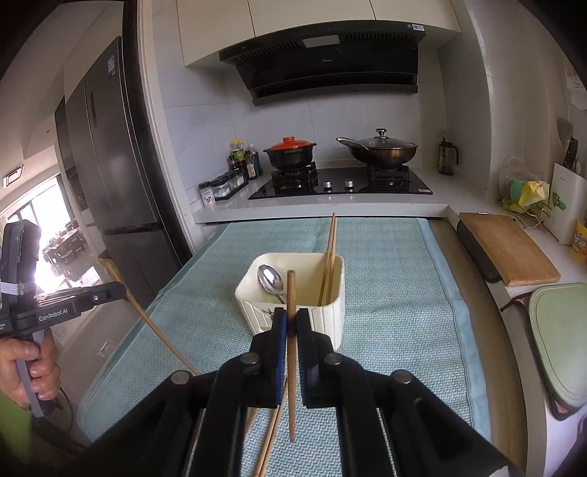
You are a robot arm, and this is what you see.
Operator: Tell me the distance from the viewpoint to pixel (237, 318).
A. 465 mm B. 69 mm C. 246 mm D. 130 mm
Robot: A.
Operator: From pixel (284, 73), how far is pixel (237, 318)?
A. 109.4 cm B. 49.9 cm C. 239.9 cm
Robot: A.
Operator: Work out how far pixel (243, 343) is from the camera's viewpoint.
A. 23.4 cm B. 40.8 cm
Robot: B.
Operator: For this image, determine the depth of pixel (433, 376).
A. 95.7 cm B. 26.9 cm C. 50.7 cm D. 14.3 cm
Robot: B.
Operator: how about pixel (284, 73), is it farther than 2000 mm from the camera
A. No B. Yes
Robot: A.
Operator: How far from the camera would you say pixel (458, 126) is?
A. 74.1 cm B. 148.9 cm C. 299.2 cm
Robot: A.
